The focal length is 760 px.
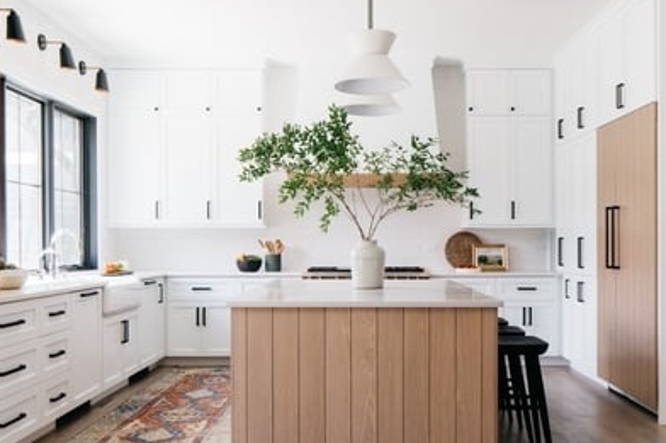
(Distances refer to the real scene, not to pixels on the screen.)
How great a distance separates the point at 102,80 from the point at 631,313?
3.98 metres

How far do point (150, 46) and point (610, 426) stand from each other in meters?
4.53

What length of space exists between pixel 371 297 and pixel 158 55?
12.8 feet

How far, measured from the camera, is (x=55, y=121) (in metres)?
5.94

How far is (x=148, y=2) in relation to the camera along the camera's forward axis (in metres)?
5.13

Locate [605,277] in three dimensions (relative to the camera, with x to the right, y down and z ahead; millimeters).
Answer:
(1969, 403, 5491)

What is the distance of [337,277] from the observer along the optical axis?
21.0ft

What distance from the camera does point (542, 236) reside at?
7115mm

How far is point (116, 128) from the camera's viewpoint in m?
6.78

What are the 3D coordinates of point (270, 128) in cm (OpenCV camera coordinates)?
(-58, -88, 710)

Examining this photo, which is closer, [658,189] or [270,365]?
[270,365]

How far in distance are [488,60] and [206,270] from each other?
322 cm

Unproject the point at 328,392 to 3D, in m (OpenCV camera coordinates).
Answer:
(-0.02, 0.78, 3.51)

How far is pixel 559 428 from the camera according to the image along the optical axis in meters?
4.45

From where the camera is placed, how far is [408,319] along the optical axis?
3501 mm

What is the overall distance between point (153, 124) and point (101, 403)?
2.62 m

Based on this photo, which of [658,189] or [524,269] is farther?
[524,269]

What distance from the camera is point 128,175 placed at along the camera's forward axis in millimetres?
6779

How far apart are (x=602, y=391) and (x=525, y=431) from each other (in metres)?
1.38

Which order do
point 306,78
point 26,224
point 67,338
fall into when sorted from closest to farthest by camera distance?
point 67,338 < point 26,224 < point 306,78

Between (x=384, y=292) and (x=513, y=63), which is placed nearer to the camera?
(x=384, y=292)

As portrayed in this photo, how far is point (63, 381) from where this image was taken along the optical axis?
4.42 m

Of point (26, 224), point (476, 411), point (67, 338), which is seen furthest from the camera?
point (26, 224)
